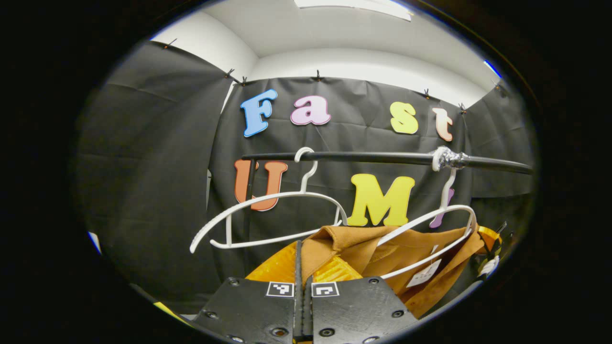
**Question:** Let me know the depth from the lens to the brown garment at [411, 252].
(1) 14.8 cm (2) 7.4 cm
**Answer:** 1

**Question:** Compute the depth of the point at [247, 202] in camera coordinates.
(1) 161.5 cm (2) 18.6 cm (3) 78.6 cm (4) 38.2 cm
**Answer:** 2

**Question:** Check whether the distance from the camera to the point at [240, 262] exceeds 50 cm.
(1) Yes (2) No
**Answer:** 1

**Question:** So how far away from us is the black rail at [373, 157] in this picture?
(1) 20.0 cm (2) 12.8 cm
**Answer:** 1

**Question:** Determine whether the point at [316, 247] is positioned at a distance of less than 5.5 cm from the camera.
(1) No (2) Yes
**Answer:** 1

